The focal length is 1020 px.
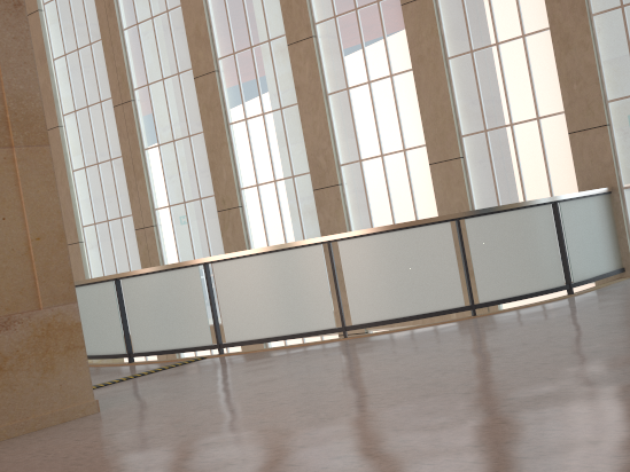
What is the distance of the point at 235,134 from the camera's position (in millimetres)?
25685

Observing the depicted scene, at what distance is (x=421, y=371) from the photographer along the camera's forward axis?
1170cm

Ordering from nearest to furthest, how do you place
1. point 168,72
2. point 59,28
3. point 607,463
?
point 607,463 < point 168,72 < point 59,28

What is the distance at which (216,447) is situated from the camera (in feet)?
30.0

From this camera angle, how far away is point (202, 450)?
29.8ft

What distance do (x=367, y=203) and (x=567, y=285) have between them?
657 centimetres

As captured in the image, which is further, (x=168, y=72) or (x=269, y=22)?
(x=168, y=72)

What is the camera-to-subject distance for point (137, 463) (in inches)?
355

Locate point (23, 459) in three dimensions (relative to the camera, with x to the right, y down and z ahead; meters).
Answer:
(-2.98, 2.29, 10.30)

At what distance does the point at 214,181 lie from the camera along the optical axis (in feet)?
85.7

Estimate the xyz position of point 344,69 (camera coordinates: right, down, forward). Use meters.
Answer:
(0.68, -3.82, 23.29)

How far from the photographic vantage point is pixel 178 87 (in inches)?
1056

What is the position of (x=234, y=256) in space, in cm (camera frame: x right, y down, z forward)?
(-140, 35, 1766)

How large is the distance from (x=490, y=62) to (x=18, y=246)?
11725mm

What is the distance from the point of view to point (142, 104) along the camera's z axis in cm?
2776

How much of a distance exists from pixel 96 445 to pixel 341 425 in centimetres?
284

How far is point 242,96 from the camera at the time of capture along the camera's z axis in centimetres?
2537

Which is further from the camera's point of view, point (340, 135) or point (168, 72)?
point (168, 72)

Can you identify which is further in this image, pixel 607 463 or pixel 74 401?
pixel 74 401

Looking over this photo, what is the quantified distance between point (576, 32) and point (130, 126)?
13150 mm

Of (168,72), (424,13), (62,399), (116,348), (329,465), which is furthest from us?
(168,72)

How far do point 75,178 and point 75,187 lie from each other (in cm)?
27

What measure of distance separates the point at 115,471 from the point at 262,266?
8.87 m
